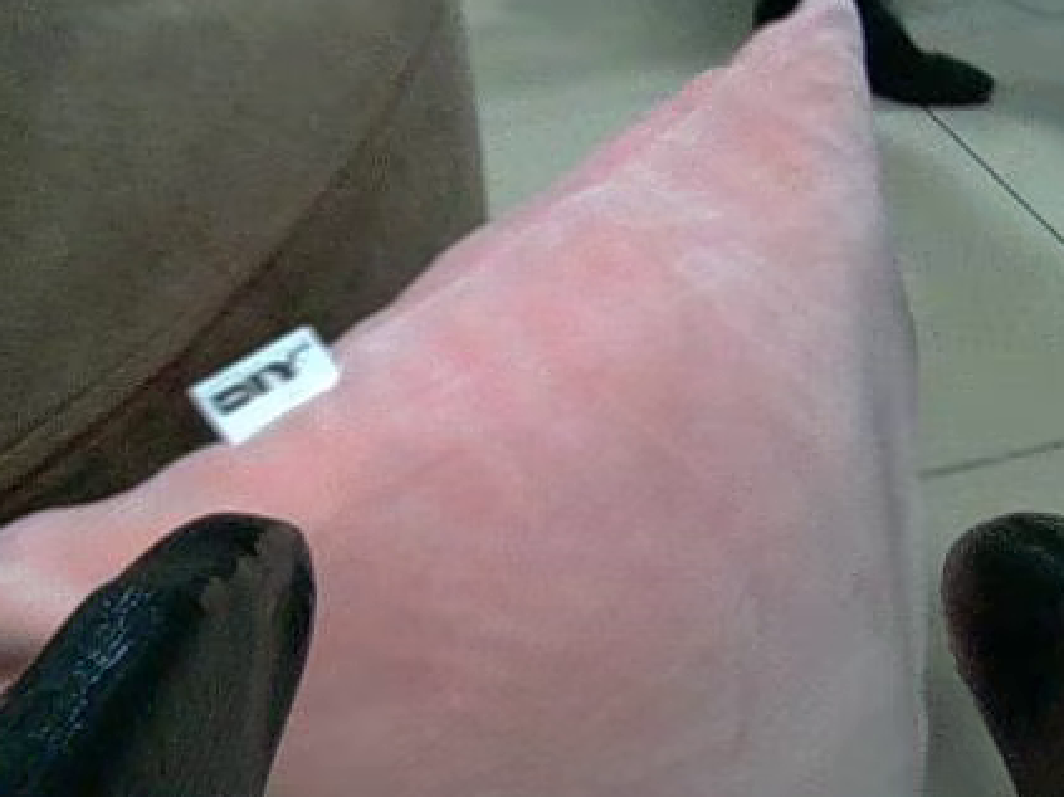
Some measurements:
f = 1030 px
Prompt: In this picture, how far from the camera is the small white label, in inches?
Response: 9.0 inches.

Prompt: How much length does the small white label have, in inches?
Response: 1.3 inches.

